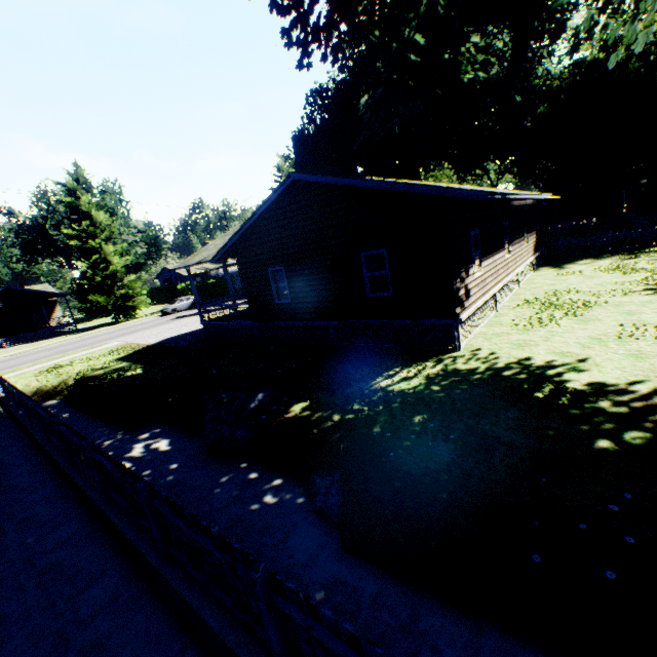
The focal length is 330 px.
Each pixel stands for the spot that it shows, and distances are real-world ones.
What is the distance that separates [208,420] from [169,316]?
3134 cm

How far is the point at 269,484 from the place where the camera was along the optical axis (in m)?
7.49

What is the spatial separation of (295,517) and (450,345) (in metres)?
7.00

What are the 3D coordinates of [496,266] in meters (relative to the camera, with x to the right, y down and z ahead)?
(7.10, -2.63, 13.90)

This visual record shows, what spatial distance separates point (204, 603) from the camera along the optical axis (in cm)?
400

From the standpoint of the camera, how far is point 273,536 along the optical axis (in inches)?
238

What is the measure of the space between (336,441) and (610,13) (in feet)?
43.0

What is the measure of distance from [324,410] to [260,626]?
16.8 ft

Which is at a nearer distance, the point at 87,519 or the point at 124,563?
the point at 124,563

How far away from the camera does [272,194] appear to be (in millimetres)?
12508

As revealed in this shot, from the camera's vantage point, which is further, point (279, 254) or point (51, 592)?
point (279, 254)

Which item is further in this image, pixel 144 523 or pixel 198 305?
pixel 198 305

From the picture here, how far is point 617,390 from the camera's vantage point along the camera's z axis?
22.2 ft

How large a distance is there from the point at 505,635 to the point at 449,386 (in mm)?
4977

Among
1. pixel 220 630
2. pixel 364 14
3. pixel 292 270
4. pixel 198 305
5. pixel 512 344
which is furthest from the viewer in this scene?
pixel 198 305

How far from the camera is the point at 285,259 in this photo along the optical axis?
548 inches

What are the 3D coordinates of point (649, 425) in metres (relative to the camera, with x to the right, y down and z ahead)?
(5.46, 1.65, 5.59)

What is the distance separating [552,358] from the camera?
873cm

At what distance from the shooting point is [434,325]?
425 inches

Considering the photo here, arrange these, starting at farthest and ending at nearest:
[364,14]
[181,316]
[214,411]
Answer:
1. [181,316]
2. [214,411]
3. [364,14]

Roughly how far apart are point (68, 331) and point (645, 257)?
5824 cm

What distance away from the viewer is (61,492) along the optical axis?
8.74 m

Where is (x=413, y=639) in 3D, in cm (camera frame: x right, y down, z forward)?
(106, 388, 411)
